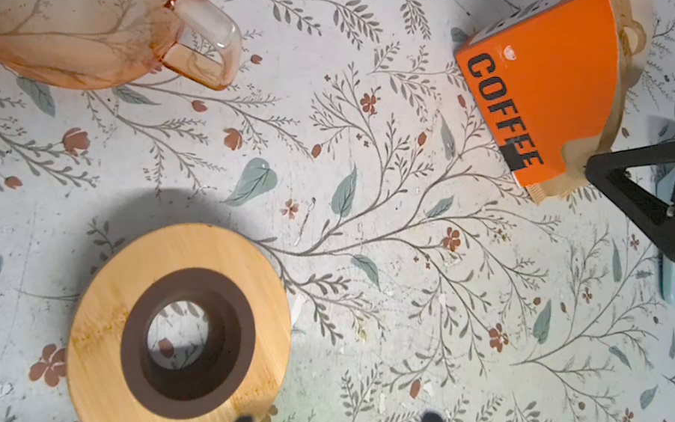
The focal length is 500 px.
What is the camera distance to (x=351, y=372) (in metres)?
0.306

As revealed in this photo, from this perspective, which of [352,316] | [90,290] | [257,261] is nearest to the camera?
[90,290]

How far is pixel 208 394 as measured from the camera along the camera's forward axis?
23.7cm

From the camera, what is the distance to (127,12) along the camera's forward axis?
0.185m

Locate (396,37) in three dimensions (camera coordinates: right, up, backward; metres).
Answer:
(0.041, 0.114, -0.342)

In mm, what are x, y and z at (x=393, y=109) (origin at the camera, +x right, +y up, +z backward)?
(38, 65, -336)

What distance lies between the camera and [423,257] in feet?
1.118

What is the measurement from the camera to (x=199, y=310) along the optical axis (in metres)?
0.261

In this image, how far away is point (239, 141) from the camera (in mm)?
278

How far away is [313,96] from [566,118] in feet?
0.553

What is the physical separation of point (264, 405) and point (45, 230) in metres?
0.126

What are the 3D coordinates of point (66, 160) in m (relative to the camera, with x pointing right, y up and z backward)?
(-0.127, 0.023, -0.234)

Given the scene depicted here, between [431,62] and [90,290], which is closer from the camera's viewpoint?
[90,290]

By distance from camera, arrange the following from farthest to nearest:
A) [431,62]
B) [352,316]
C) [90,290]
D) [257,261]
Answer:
[431,62]
[352,316]
[257,261]
[90,290]

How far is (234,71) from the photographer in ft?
0.712

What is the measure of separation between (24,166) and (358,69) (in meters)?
0.196

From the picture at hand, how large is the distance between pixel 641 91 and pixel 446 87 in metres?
0.269

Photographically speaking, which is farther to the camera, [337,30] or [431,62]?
[431,62]

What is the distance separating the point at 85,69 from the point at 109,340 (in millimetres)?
114

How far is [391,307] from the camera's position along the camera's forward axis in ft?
1.065

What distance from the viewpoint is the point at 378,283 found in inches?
12.62

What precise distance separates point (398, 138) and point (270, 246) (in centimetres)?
11.4
